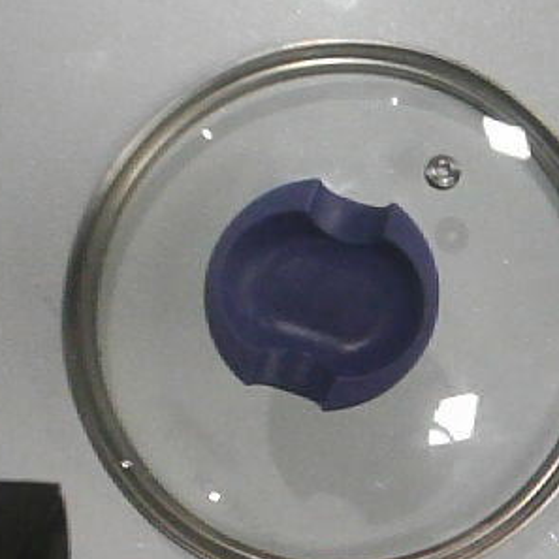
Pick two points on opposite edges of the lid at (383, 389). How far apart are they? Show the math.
Physical size ≈ 17.2 cm
Opposite edges: (209, 84), (478, 555)
Apparent size = √((478 − 209)² + (555 − 84)²) = 542 px
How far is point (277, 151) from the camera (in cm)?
30.1
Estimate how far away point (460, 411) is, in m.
0.29
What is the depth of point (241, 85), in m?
0.30
